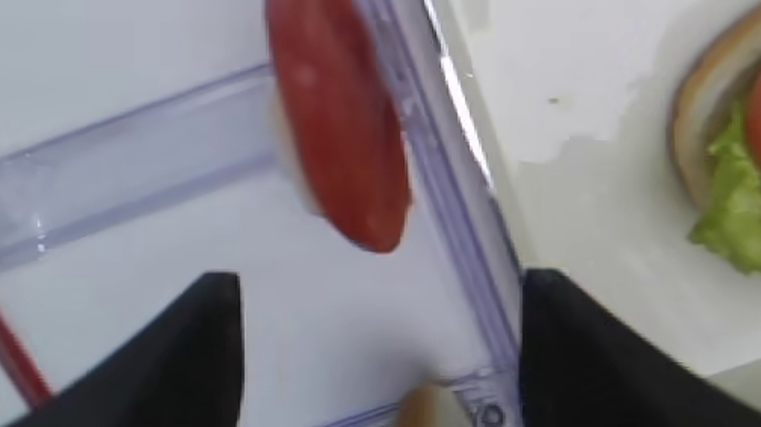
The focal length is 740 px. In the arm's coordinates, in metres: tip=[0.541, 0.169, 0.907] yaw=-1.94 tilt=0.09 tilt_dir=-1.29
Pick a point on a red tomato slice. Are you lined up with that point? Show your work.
Red tomato slice: pixel (337, 101)
Going straight down, the gripper lands at: (359, 181)
Gap right in the picture ≈ -0.006 m
Gap up in the picture ≈ 0.020 m
Picture right, in the arm's axes = (cos(yaw), sin(yaw)) = (cos(-1.94), sin(-1.94)) = (-0.361, -0.933)
Picture up, in the arm's axes = (-sin(yaw), cos(yaw)) = (0.933, -0.361)
Move = gap right * picture right + gap up * picture up = -0.006 * (-0.361, -0.933) + 0.020 * (0.933, -0.361) = (0.021, -0.002) m
Goal = tip + move = (0.541, 0.169) + (0.021, -0.002) = (0.562, 0.167) m
Length of the move = sqrt(0.021^2 + (-0.002)^2) = 0.021 m
Lined up (within 0.02 m)? 0.021 >= 0.02, so no
